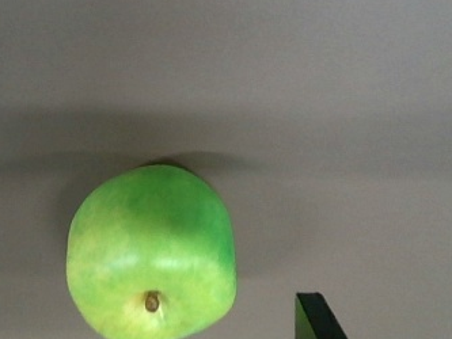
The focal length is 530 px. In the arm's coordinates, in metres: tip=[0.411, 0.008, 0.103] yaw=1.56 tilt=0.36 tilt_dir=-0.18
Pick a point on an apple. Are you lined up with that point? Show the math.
Apple: pixel (149, 243)
Going straight down, the gripper lands at: (164, 135)
Gap right in the image ≈ -0.003 m
Gap up in the image ≈ -0.018 m
Image right, in the arm's axes = (cos(yaw), sin(yaw)) = (cos(1.56), sin(1.56)) = (0.011, 1.000)
Image up, in the arm's axes = (-sin(yaw), cos(yaw)) = (-1.000, 0.011)
Move = gap right × image right + gap up × image up = -0.003 × (0.011, 1.000) + (-0.018) × (-1.000, 0.011) = (0.018, -0.003) m
Goal = tip + move = (0.411, 0.008) + (0.018, -0.003) = (0.429, 0.005) m
Distance to move = √(0.018² + (-0.003)²) = 0.018 m
Lined up (within 0.02 m)? 0.018 < 0.02, so yes
